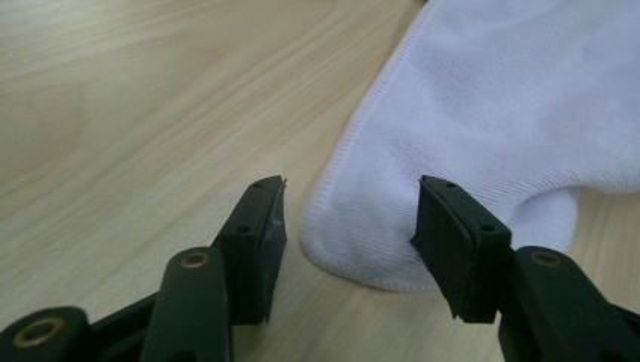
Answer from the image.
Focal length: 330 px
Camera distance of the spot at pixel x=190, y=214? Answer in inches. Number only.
4.2

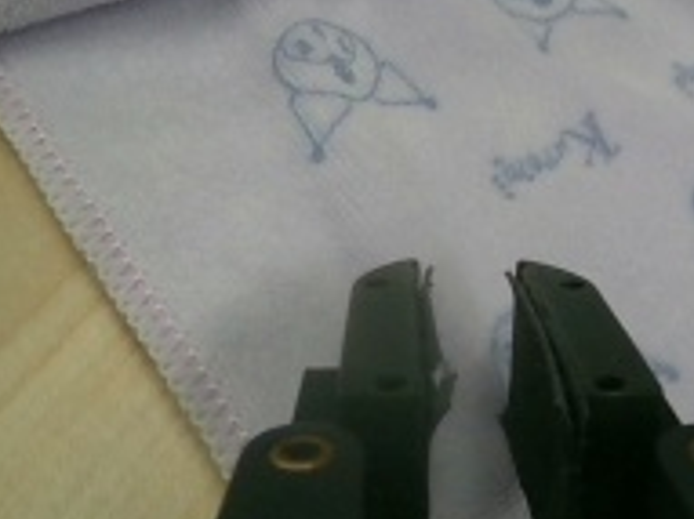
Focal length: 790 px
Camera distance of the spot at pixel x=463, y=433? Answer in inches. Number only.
3.9

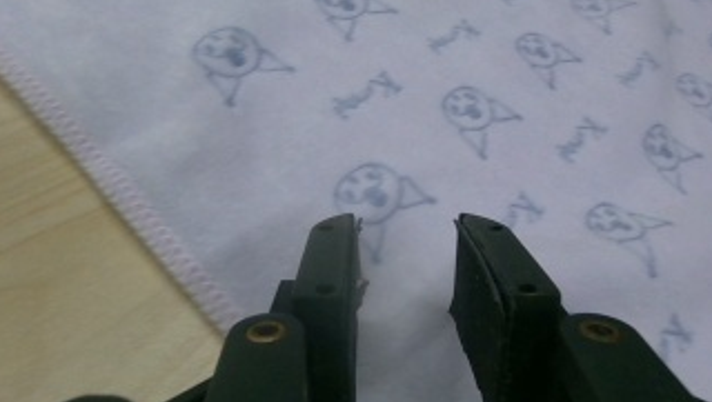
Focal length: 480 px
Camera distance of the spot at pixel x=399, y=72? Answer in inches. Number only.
6.3

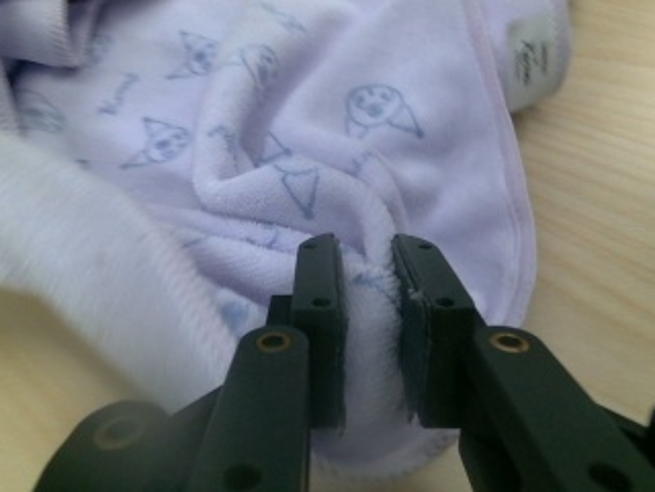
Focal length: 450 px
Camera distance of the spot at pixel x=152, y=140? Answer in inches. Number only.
6.5

